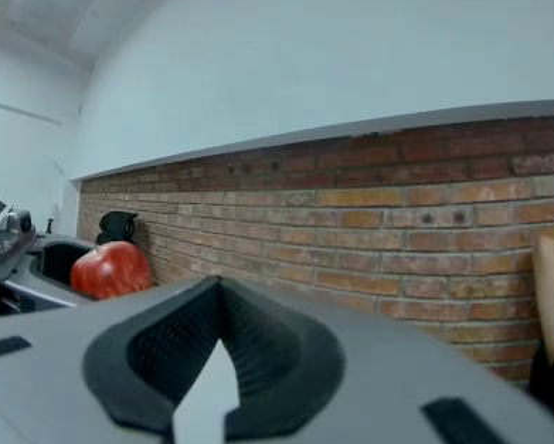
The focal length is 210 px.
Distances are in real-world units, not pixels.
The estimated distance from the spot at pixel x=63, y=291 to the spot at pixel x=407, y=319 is 0.69 m.
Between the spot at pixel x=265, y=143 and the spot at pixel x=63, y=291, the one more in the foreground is the spot at pixel x=63, y=291.
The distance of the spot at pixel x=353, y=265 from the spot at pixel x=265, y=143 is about 0.44 m.
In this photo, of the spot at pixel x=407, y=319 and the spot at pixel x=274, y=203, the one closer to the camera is the spot at pixel x=407, y=319.
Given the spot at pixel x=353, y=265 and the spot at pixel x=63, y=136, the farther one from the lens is the spot at pixel x=63, y=136.
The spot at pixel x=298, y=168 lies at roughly 0.68 m from the camera.
